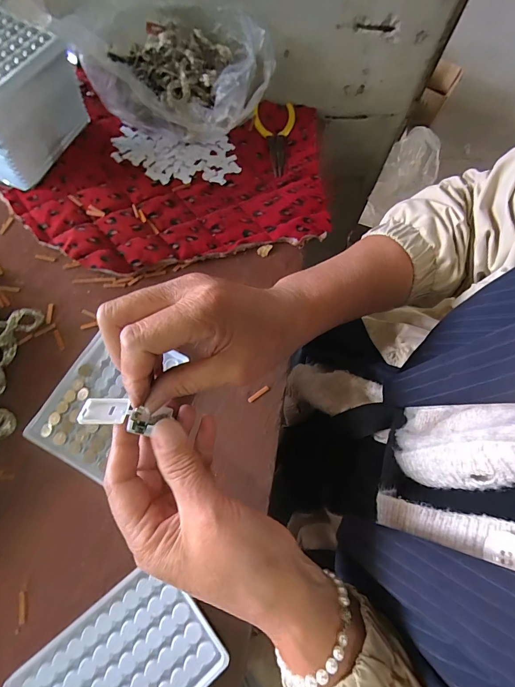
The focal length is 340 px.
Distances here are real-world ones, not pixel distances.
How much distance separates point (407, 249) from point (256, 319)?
161 mm

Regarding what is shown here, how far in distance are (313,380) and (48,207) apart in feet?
1.159

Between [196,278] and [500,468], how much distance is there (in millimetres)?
199

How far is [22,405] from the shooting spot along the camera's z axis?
1.039ft

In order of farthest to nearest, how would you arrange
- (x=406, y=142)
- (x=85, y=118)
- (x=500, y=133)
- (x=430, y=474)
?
(x=500, y=133) → (x=406, y=142) → (x=85, y=118) → (x=430, y=474)

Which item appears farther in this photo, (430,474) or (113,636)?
(113,636)

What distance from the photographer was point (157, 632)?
254 mm

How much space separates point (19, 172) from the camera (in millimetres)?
367

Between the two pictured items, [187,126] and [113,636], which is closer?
[113,636]

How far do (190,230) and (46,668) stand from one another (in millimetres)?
386

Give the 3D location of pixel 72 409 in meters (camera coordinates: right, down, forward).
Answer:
(-0.167, 0.060, 0.308)

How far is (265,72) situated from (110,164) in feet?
0.682

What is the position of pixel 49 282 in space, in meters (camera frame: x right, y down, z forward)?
(-0.216, -0.064, 0.358)

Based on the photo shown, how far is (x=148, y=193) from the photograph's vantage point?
1.275 ft

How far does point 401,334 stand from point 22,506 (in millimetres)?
414

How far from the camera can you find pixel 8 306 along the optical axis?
1.138ft

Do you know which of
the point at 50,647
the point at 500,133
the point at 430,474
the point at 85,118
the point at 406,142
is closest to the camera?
the point at 430,474

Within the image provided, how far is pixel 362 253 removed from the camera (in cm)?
28.3

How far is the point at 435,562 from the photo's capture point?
0.593 feet

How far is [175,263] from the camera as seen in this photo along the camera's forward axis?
0.362 meters

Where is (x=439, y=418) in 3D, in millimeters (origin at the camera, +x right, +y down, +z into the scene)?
(129, 53, 238)

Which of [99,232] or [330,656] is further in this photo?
[99,232]

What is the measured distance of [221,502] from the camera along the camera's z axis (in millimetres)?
195
